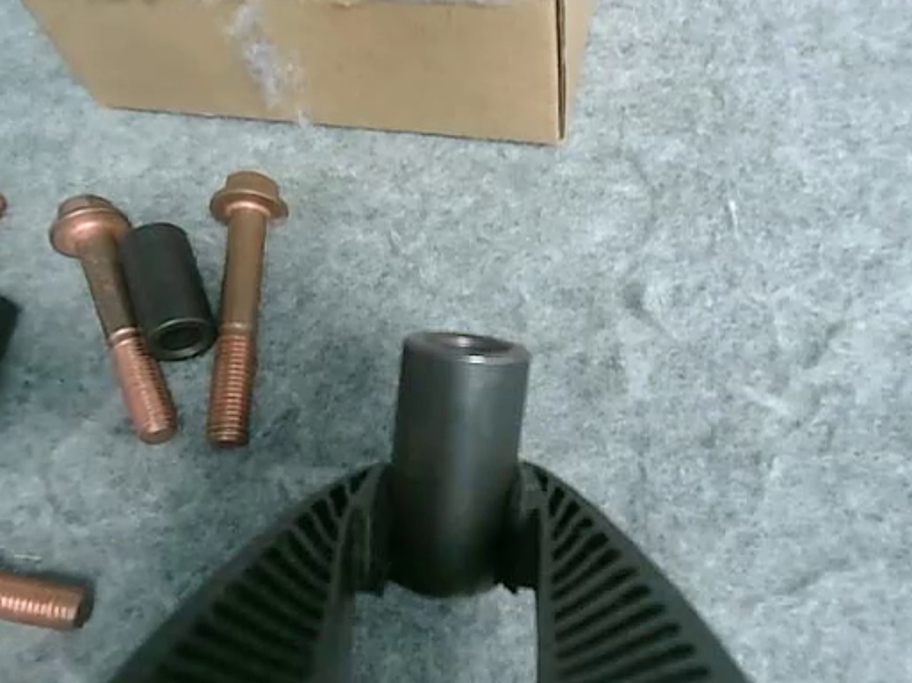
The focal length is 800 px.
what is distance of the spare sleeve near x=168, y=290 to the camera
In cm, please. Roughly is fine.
20 cm.
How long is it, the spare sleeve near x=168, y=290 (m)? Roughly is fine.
0.04 m.
